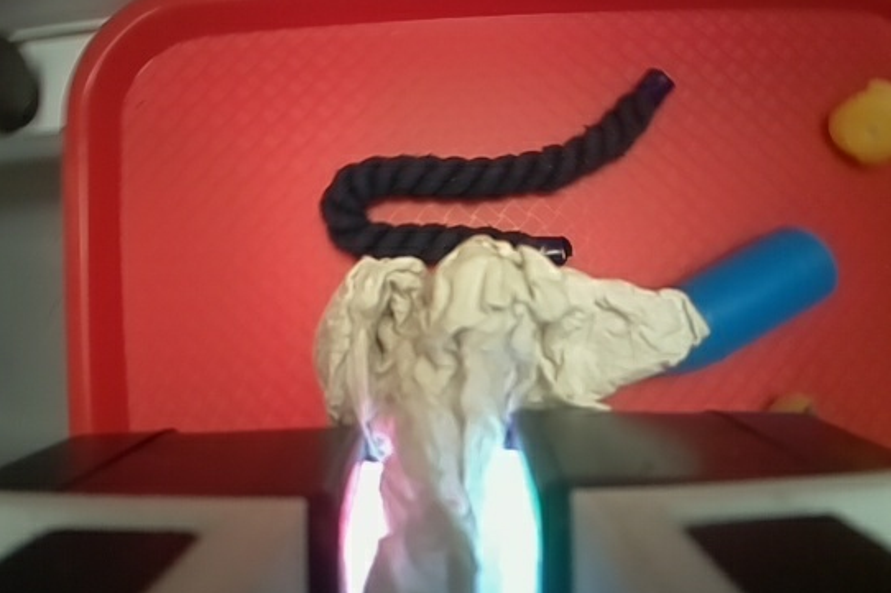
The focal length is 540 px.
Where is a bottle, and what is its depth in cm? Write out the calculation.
Pixel: (757, 294)
Opposite edges: (719, 259), (763, 336)
Apparent size = sqrt((763 - 719)^2 + (336 - 259)^2) = 89 px
Physical size: about 3.6 cm
Distance = focal length * physical size / apparent size = 540 * 3.6 / 89 = 21.8 cm
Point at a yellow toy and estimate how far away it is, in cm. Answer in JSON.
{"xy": [873, 122], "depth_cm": 22.2}
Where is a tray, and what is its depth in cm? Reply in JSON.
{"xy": [214, 161], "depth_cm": 24.3}
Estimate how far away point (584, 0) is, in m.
0.24
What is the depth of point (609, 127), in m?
0.23
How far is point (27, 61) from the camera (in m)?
0.24
